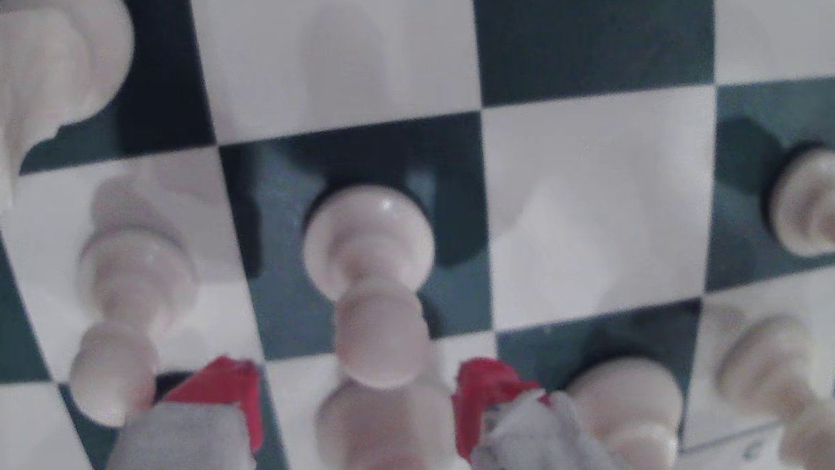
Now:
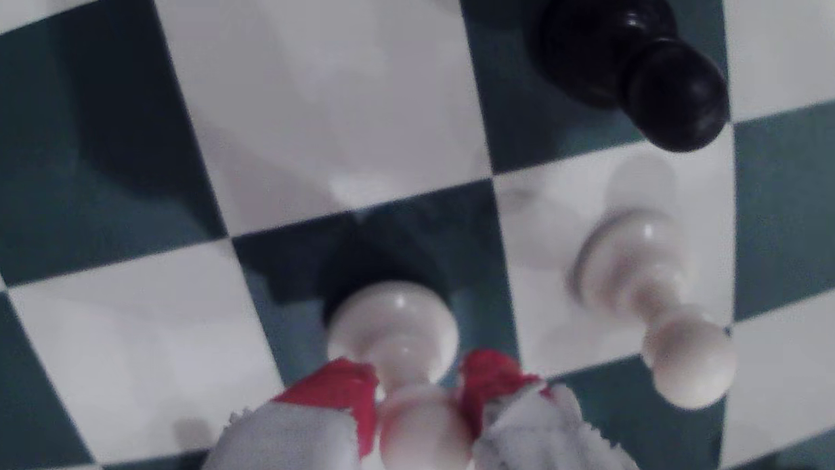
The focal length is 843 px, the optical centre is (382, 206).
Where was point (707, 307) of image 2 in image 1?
out of view
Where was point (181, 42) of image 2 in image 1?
out of view
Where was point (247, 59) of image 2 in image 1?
out of view
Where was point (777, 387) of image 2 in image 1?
out of view
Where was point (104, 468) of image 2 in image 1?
out of view
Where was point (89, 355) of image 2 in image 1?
out of view
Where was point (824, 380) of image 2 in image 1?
out of view
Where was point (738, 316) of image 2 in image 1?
out of view
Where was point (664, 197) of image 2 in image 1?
out of view
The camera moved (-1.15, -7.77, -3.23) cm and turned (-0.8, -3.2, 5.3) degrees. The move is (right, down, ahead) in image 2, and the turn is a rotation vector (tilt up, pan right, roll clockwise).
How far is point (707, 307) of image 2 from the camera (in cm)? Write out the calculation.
In image 1: out of view, so can't triangulate
Depth by eye ≈ 12.8 cm
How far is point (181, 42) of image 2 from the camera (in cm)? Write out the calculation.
In image 1: out of view, so can't triangulate
Depth by eye ≈ 10.1 cm
